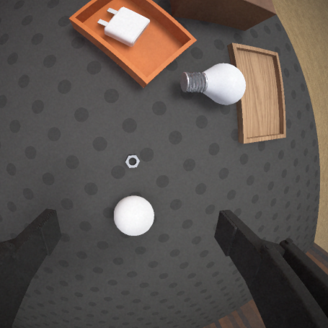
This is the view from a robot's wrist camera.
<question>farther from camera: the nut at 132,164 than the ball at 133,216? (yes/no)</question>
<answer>Yes</answer>
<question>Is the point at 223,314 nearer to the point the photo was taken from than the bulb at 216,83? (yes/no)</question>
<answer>No</answer>
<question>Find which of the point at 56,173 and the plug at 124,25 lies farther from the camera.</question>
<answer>The point at 56,173</answer>
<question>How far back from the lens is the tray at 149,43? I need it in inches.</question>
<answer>Roughly 7.9 in</answer>
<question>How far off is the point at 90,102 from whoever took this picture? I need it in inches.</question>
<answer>Roughly 8.0 in</answer>
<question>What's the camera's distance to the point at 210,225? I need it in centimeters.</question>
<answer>Roughly 29.9 cm</answer>
